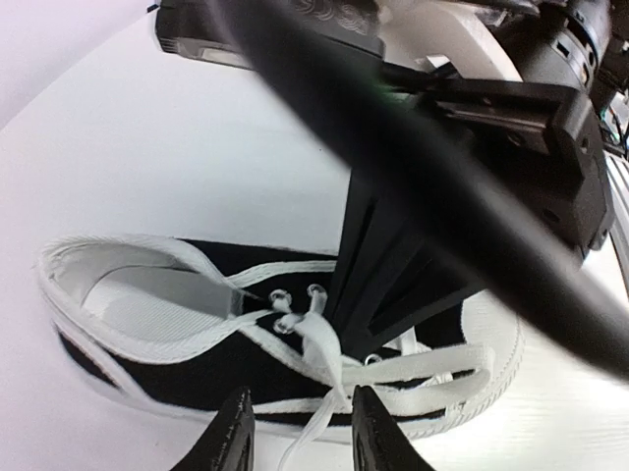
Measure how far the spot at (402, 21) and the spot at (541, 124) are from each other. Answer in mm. It's about 45 mm.
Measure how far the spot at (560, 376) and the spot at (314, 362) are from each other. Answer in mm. It's about 187 mm.
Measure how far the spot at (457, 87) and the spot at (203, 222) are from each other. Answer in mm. It's about 182 mm.
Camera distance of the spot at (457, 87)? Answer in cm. Maybe 8.8 cm.
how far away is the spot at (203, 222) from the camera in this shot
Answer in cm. Around 22.4 cm.
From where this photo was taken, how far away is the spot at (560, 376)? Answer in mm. Depth: 167 mm.
